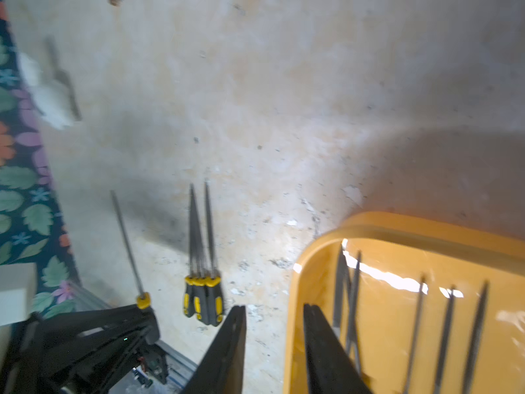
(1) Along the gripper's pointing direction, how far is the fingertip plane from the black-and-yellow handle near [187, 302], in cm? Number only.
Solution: 14.6
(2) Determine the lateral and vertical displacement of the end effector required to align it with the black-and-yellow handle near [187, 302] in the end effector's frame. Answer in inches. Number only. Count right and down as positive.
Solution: (-4.5, 7.0)
